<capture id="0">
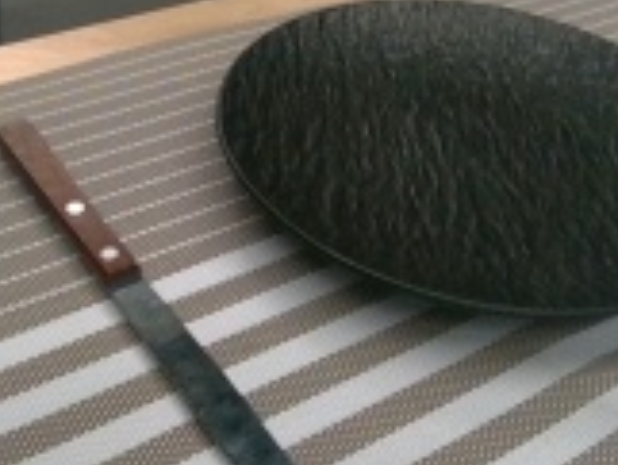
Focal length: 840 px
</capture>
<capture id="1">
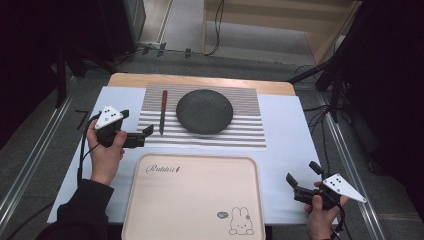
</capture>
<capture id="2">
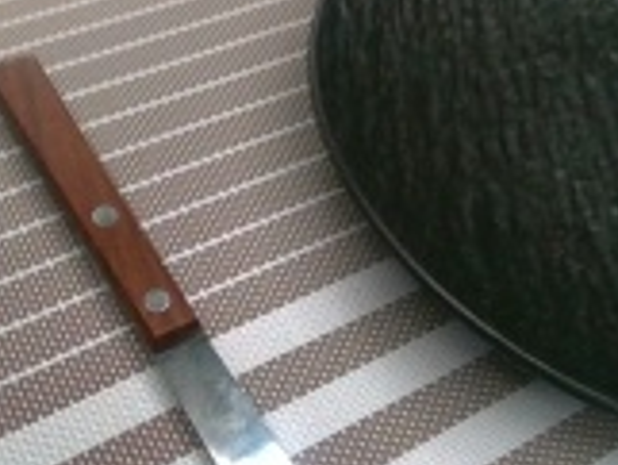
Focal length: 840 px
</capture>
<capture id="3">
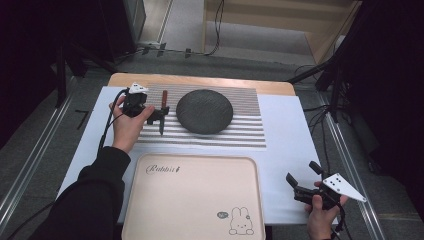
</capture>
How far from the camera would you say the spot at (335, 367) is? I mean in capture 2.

around 0.198 m

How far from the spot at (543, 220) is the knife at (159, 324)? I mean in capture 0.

around 0.147 m

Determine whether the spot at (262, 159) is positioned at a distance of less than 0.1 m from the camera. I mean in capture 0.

no

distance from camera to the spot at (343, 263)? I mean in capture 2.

around 0.216 m

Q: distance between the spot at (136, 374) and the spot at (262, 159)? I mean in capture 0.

around 0.097 m

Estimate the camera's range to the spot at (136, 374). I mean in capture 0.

around 0.255 m

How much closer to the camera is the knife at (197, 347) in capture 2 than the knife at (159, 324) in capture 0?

0.075 m

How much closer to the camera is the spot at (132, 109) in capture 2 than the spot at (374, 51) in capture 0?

0.148 m

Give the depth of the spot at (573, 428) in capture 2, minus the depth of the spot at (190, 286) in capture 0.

-0.088 m

